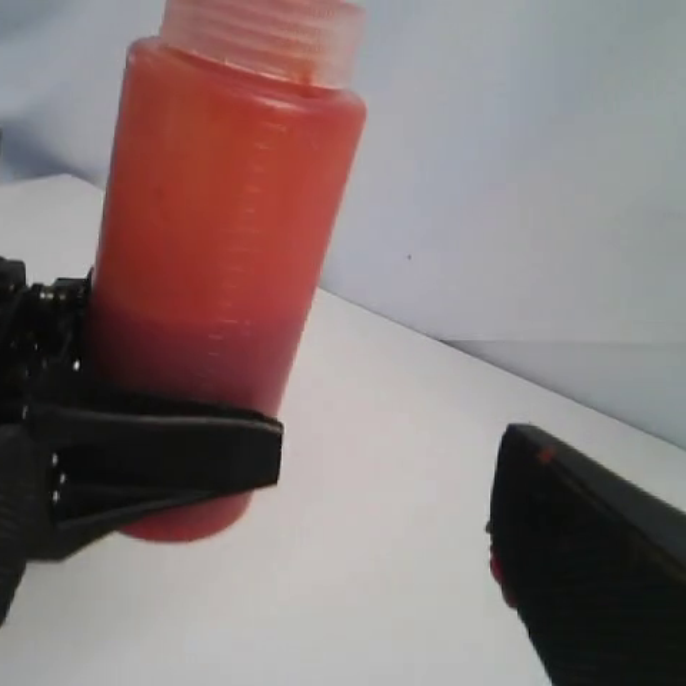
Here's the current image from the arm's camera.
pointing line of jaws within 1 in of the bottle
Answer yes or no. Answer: no
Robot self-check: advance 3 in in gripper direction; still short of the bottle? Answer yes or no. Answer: no
